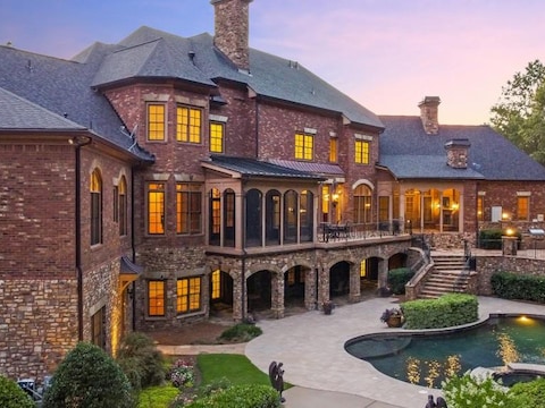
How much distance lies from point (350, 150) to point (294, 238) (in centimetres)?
844

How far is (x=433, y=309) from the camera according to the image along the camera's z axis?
63.3 feet

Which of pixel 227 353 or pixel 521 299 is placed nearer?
pixel 227 353

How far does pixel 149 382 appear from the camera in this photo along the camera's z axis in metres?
13.1

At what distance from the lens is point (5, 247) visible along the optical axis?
11697 mm

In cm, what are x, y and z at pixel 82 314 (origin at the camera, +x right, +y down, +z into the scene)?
(-447, 261, 1199)

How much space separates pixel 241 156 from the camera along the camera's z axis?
23.5 m

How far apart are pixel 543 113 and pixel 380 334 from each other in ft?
90.8

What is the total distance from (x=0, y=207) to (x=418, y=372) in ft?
39.3

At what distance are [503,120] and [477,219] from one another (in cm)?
2472

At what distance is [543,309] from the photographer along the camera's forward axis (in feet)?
75.0

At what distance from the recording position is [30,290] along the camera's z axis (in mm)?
11747

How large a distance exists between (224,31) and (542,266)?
1977 centimetres

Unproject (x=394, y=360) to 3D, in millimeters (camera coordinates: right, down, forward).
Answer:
(3898, 5018, 16025)

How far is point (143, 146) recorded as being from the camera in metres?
19.2

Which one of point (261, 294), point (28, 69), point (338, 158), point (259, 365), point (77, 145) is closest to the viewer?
point (77, 145)

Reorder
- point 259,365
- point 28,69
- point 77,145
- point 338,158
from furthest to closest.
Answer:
point 338,158 > point 28,69 > point 259,365 > point 77,145

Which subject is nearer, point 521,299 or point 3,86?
point 3,86

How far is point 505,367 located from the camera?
14576 mm

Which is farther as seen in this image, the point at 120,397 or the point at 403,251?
the point at 403,251

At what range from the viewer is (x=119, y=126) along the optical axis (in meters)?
19.4

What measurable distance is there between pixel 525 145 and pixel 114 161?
42.2 metres

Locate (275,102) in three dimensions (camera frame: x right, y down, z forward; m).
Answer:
(0.14, -4.93, 24.49)
